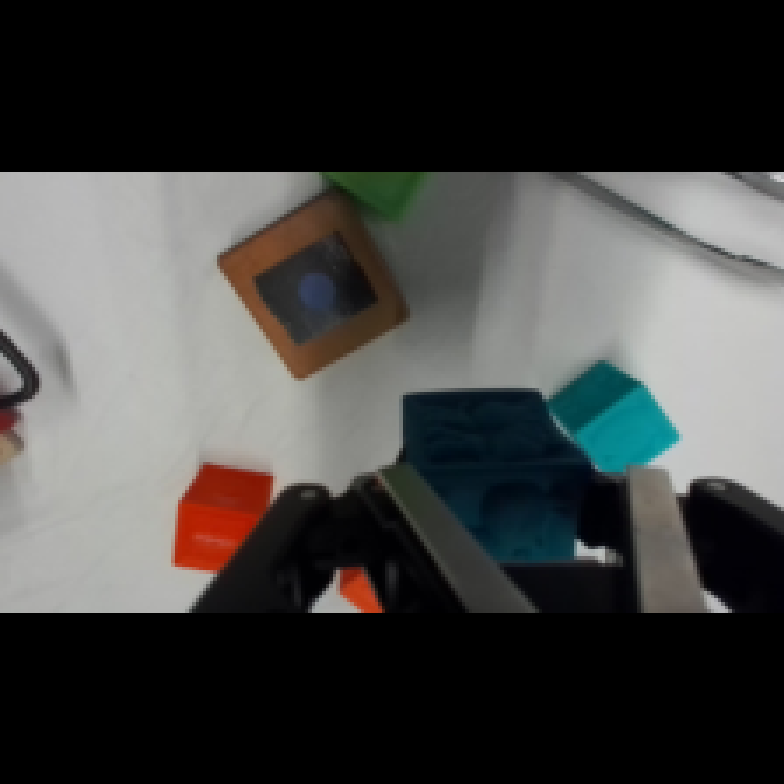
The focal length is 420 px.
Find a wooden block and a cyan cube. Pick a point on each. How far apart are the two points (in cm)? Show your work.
Wooden block: at (313, 281), depth ≈ 26.1 cm
Cyan cube: at (607, 411), depth ≈ 28.5 cm
Gap across the image ≈ 20.9 cm
Depth gap = 28.5 - 26.1 = 2.4 cm
Total distance = √(gap across the image² + depth gap²) = √(20.9² + 2.4²) = 21.0 cm
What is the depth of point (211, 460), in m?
0.337
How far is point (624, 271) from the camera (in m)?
0.303
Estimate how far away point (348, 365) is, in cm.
31.7
